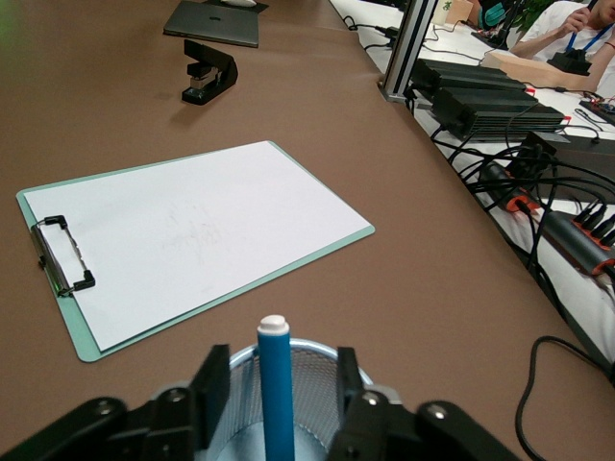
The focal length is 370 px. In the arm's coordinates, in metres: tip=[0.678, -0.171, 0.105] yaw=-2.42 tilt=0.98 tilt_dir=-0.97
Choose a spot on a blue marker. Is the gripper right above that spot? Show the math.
Blue marker: at (277, 394)
Where the gripper would land: (285, 367)
Gap right in the image ≈ -0.003 m
Gap up in the image ≈ -0.011 m
Image right, in the arm's axes = (cos(yaw), sin(yaw)) = (cos(-2.42), sin(-2.42)) = (-0.751, -0.661)
Image up, in the arm's axes = (-sin(yaw), cos(yaw)) = (0.661, -0.751)
Move = gap right · image right + gap up · image up = -0.003 · (-0.751, -0.661) + (-0.011) · (0.661, -0.751) = (-0.005, 0.010) m
Target = tip + move = (0.678, -0.171) + (-0.005, 0.010) = (0.673, -0.161) m
Distance to move = √((-0.005)² + 0.010²) = 0.011 m
Lined up (within 0.02 m)? 0.011 < 0.02, so yes
